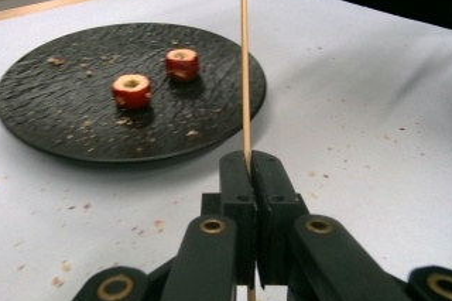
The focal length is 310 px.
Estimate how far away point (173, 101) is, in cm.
24.9
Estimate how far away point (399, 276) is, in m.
0.160
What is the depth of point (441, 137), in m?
0.246
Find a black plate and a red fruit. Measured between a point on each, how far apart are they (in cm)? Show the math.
Black plate: at (58, 113), depth ≈ 22.3 cm
Red fruit: at (132, 86), depth ≈ 24.0 cm
Offset in the image plane ≈ 5.4 cm
Depth offset = 24.0 - 22.3 = 1.7 cm
Distance = √(offset in the image plane² + depth offset²) = √(5.4² + 1.7²) = 5.7 cm
